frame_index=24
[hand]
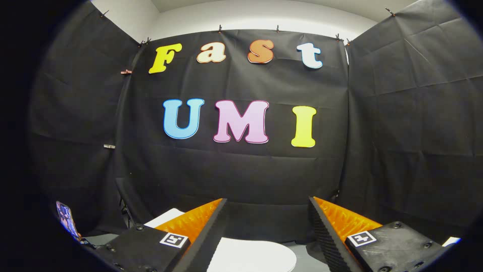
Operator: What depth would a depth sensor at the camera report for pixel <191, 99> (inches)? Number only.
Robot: 46.7
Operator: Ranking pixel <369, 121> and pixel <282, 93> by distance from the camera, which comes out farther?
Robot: pixel <282, 93>
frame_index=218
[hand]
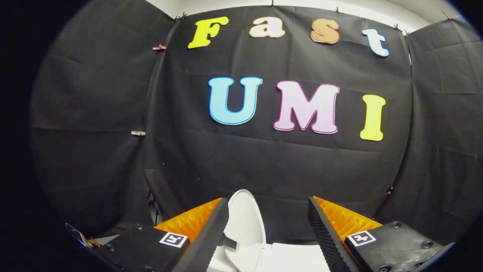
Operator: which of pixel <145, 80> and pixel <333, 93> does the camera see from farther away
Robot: pixel <145, 80>
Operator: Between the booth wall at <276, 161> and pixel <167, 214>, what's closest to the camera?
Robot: booth wall at <276, 161>
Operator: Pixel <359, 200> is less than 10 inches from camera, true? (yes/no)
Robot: No.
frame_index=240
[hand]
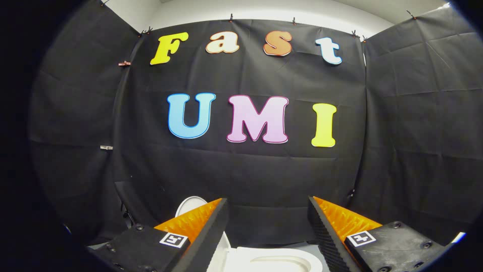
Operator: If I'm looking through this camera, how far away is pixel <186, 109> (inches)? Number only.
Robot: 41.4
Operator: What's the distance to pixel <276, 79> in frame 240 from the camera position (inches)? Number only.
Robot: 39.5
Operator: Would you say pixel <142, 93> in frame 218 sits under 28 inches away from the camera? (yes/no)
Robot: No.
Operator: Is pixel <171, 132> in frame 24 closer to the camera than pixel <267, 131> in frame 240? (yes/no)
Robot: No.
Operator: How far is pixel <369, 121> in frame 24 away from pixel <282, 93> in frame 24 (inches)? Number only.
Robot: 26.3
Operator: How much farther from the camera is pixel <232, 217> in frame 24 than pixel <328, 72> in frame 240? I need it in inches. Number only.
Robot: 6.9
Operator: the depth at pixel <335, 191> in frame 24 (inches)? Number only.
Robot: 40.8
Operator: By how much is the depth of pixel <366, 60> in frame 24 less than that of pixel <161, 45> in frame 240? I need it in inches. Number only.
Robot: 9.8
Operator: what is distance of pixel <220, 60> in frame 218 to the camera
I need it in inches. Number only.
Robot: 39.8
